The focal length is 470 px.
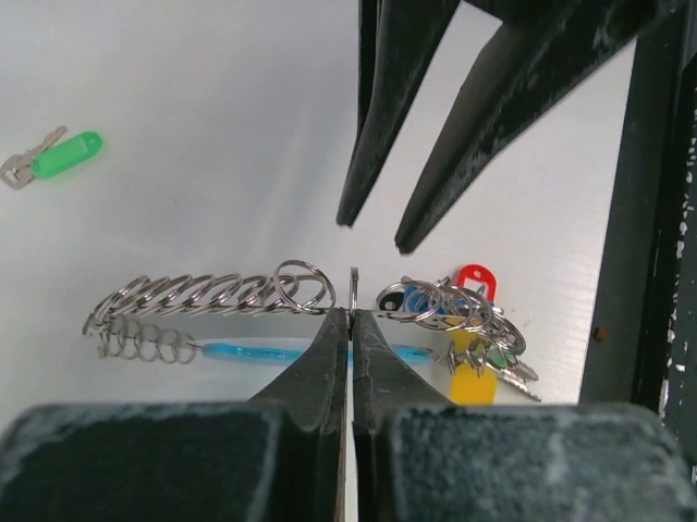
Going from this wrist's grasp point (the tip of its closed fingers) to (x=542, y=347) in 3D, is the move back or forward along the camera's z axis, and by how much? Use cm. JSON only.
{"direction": "forward", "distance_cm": 10.7}

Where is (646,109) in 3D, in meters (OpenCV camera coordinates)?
(0.198, -0.101, 0.306)

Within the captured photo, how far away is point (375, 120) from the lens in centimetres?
11.3

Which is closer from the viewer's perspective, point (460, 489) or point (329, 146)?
point (460, 489)

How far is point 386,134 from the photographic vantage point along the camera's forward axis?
0.375 ft

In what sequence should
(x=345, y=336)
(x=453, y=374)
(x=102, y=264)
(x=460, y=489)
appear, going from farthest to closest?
(x=102, y=264) → (x=453, y=374) → (x=345, y=336) → (x=460, y=489)

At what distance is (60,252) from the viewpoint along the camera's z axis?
295mm

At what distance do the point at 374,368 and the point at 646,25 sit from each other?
85mm

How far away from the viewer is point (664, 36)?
0.32 m

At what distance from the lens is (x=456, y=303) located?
178 millimetres

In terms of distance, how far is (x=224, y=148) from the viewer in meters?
0.31

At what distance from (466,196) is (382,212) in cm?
5.2

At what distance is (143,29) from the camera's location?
1.133 ft

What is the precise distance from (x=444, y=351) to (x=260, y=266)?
11.8 centimetres

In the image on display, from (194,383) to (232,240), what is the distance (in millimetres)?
86

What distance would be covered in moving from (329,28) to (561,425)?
350 mm

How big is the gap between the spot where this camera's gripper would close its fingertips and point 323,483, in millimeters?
98

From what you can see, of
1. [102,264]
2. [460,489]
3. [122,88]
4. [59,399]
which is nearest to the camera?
[460,489]

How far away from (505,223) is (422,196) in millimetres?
171

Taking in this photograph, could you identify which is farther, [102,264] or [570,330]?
[102,264]

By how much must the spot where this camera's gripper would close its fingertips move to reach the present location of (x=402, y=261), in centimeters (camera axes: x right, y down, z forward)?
(3.1, -1.8, 12.8)

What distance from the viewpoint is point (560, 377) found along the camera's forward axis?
0.823 feet

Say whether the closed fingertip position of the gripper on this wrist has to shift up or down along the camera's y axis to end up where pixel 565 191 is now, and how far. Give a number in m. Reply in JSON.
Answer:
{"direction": "up", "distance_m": 0.061}

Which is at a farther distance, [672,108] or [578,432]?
[672,108]

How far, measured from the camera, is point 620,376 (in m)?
0.26

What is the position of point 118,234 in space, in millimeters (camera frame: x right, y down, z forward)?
(-144, -17, 296)

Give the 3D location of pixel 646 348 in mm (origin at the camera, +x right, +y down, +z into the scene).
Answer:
(170, 50, 262)
